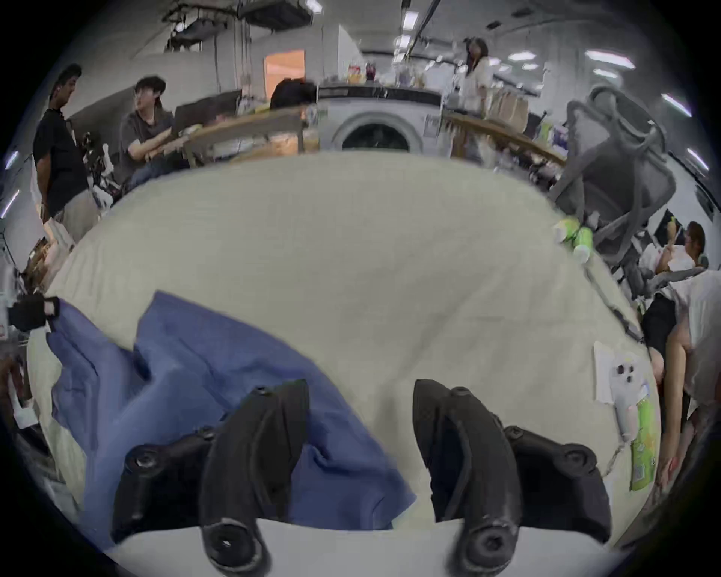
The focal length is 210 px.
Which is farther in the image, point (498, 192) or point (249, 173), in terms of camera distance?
point (249, 173)

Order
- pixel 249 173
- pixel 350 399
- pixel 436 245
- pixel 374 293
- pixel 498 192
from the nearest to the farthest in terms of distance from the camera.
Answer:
pixel 350 399 < pixel 374 293 < pixel 436 245 < pixel 498 192 < pixel 249 173

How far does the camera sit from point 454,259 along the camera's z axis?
0.259 m

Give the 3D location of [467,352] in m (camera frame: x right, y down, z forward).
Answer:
(0.099, 0.058, 0.176)

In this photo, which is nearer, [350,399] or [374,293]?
[350,399]

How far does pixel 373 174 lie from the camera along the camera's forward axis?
1.535 feet

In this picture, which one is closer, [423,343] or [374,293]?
[423,343]

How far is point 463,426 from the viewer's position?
0.060 meters

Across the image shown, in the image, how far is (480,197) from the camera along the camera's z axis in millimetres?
414

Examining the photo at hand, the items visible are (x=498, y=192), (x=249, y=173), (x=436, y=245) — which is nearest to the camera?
(x=436, y=245)

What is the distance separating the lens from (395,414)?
0.470 ft

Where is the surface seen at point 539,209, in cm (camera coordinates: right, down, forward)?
(50.1, -22.1, 43.1)

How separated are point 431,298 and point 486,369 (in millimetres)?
91

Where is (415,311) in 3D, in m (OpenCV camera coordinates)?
(0.054, 0.023, 0.205)

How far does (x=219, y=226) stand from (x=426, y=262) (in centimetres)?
34.1

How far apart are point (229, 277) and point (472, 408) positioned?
270 millimetres

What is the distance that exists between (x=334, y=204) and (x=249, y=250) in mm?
164

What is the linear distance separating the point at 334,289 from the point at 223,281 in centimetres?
14.1

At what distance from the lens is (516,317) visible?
0.658 ft

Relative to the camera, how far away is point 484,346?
0.179 metres

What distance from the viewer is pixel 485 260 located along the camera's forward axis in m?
0.261

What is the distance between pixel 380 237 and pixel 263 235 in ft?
0.558

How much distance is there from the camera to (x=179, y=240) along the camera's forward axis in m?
0.290
